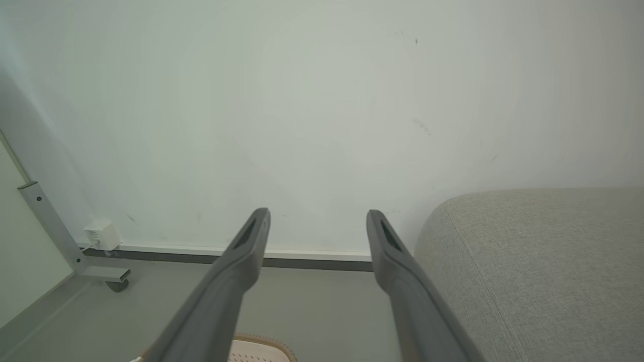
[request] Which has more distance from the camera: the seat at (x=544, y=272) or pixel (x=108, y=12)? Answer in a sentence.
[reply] Pixel (x=108, y=12), it's more distant.
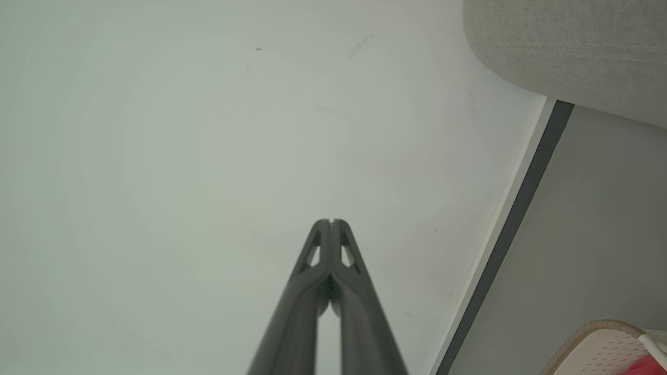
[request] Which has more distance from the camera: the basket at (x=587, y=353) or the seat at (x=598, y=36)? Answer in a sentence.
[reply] The basket, it's more distant.
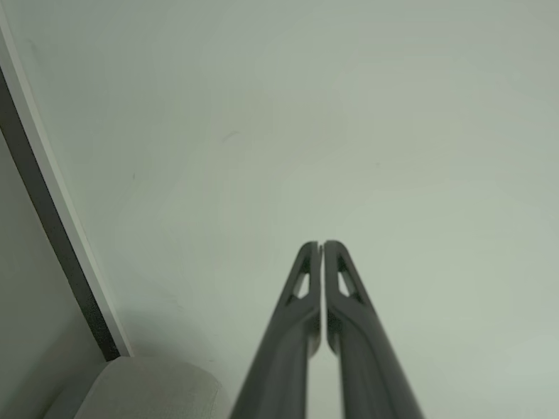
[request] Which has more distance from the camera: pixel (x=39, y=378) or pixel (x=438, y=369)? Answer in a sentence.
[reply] Pixel (x=438, y=369), it's more distant.
